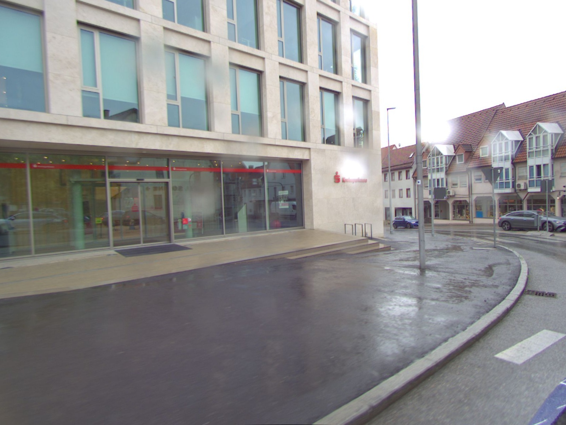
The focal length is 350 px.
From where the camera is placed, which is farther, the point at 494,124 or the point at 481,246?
the point at 494,124

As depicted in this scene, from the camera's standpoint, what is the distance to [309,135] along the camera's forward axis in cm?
1780

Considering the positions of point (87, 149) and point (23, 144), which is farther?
point (87, 149)

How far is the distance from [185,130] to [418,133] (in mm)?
8562

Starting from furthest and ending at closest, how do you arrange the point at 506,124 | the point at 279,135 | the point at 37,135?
1. the point at 506,124
2. the point at 279,135
3. the point at 37,135

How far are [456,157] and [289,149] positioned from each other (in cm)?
3688

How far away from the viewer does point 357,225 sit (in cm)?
2017

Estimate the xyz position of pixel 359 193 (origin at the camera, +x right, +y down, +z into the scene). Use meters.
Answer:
(4.45, -1.07, 20.35)

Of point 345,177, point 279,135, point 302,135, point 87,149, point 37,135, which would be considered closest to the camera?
point 37,135

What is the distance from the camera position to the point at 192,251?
11.7 meters

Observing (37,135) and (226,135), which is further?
(226,135)

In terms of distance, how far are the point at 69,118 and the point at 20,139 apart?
140 centimetres

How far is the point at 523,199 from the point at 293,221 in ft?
129

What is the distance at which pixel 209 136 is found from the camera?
14.0 m

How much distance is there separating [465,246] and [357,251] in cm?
539

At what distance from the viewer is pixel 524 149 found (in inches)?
1441

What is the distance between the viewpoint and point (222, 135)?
14.3 meters

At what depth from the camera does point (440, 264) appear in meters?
9.02

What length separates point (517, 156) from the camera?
36960 mm

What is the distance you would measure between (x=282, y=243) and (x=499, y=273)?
22.6 feet

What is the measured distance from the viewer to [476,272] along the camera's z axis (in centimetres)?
799

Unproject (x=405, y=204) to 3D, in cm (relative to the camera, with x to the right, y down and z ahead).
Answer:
(1920, -119, 5454)

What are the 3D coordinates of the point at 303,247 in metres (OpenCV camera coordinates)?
(0.66, 1.08, 11.23)
